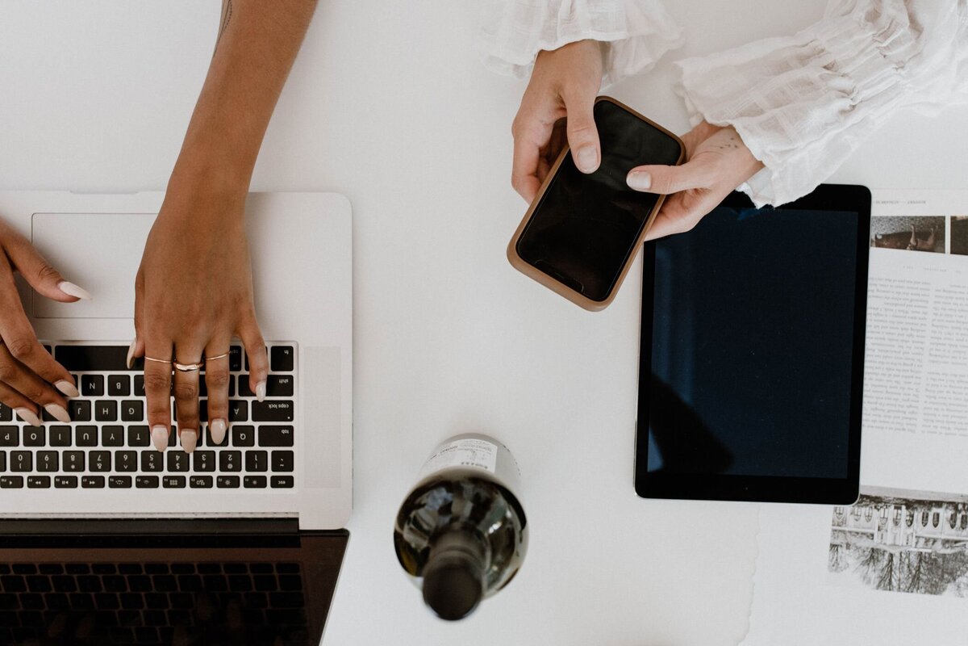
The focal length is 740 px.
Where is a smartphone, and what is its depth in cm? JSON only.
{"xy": [594, 211], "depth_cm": 52.6}
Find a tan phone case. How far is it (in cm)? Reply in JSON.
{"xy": [536, 202], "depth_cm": 52.2}
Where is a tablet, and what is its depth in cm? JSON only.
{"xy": [757, 354], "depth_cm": 58.6}
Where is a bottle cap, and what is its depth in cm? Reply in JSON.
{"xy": [454, 576], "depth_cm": 38.7}
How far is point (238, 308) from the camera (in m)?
0.546
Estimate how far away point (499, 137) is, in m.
0.586
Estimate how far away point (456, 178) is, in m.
0.587
